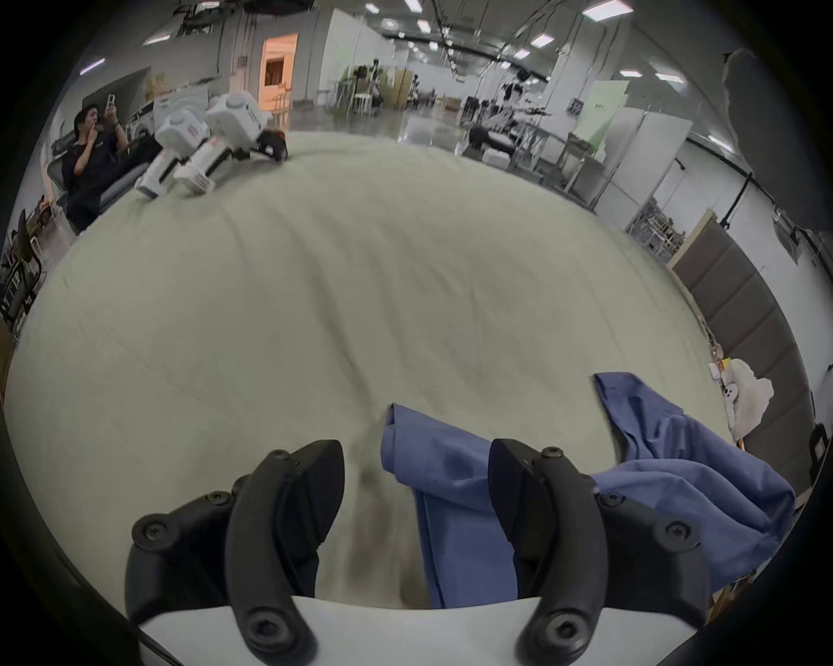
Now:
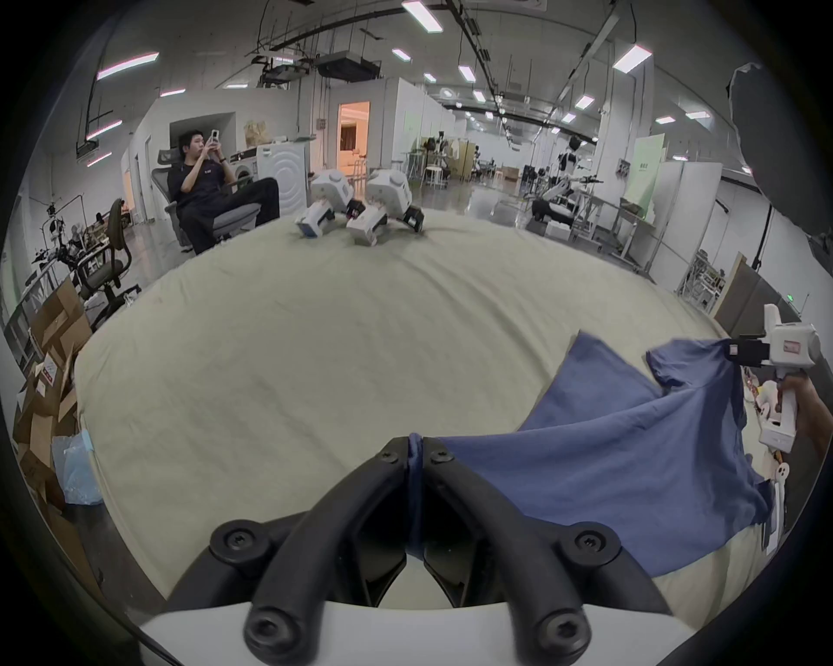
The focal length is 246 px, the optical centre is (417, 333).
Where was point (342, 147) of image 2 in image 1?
[268, 82]
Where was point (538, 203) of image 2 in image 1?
[476, 131]
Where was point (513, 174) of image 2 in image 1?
[454, 104]
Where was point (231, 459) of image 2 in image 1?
out of view
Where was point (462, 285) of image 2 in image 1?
[284, 232]
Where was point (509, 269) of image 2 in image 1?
[388, 195]
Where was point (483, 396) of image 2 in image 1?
hidden
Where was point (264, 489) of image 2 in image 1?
out of view
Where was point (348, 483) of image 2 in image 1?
on the gripper
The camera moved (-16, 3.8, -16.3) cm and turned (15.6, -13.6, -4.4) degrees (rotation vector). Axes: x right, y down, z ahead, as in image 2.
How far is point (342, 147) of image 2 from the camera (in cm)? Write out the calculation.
Match in image 1: (268, 82)
Lens distortion: too large to triangulate
Depth by eye: about 544.3 cm
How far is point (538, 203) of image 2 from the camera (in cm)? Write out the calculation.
Match in image 1: (476, 131)
Lens distortion: too large to triangulate
Depth by eye: about 317.4 cm
